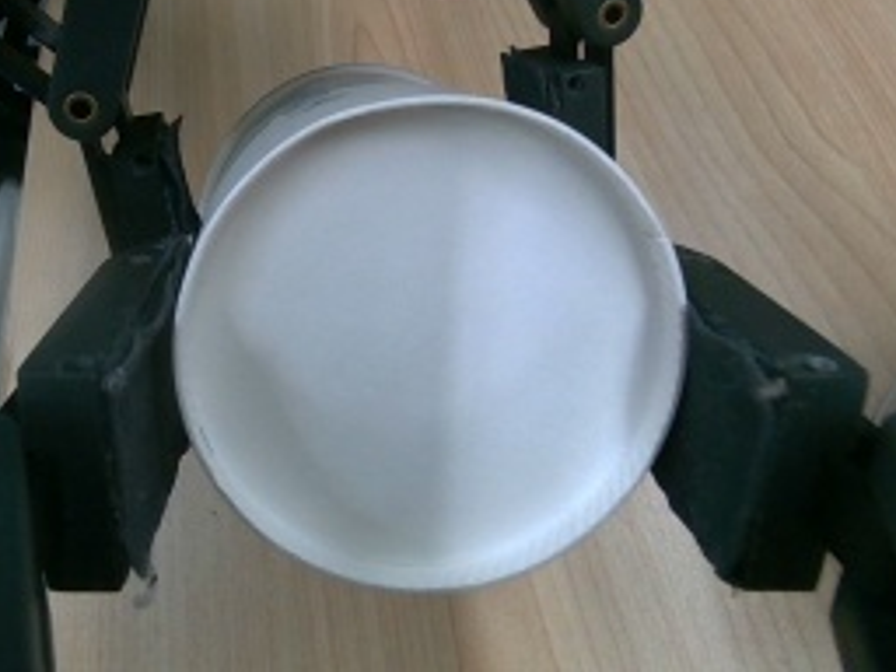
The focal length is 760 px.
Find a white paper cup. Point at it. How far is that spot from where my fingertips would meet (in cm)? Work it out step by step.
Where the fingertips would meet: at (401, 295), depth: about 11.2 cm
White paper cup: at (428, 334), depth: about 8.0 cm
Forward = object depth - fingertip depth = 8.0 - 11.2 = -3.2 cm
Right of the fingertips: about 0.0 cm
Down from the fingertips: about 0.2 cm
Total distance = sqrt(forward^2 + right^2 + down^2) = sqrt((-3.2)^2 + 0.0^2 + 0.2^2) = 3.2 cm
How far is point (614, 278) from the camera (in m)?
0.080
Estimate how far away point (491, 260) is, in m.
0.079
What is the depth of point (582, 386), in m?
0.081
